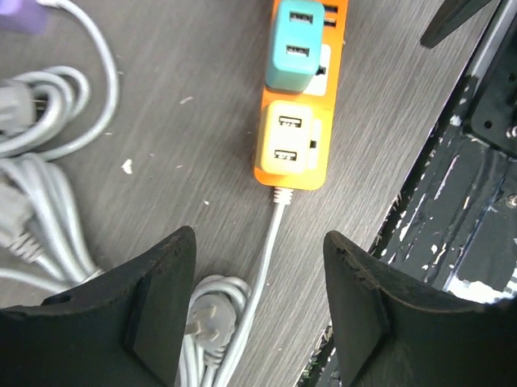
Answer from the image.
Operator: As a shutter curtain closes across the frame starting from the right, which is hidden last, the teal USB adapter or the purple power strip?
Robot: the purple power strip
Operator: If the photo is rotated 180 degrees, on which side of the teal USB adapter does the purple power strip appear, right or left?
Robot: right
